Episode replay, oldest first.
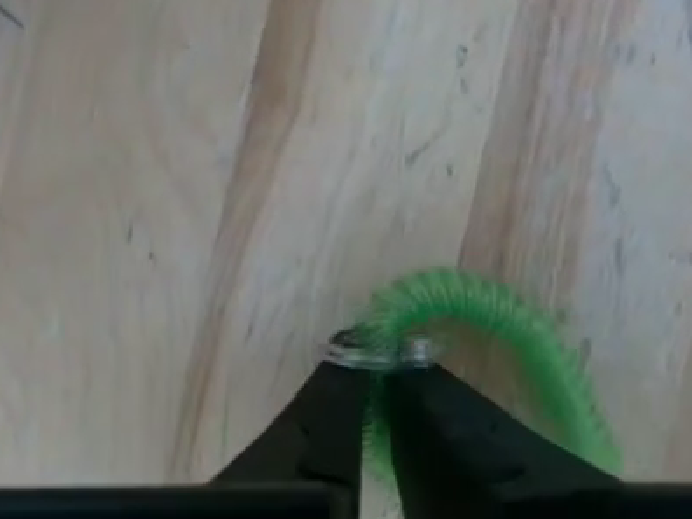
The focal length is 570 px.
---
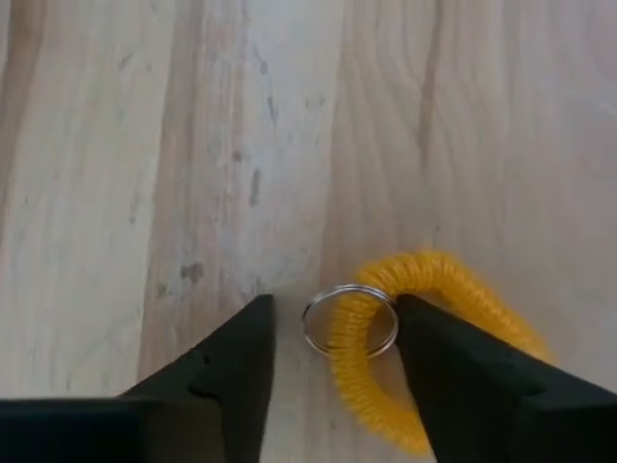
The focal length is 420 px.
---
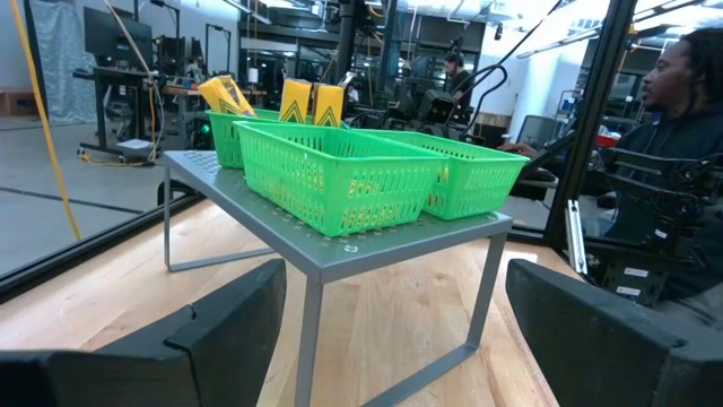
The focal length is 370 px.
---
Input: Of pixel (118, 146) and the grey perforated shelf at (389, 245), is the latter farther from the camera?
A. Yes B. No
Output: B
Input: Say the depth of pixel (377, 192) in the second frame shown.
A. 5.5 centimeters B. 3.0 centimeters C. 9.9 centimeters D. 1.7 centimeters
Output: C
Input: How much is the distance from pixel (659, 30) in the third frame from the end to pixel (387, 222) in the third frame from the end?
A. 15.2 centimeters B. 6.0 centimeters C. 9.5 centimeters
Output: B
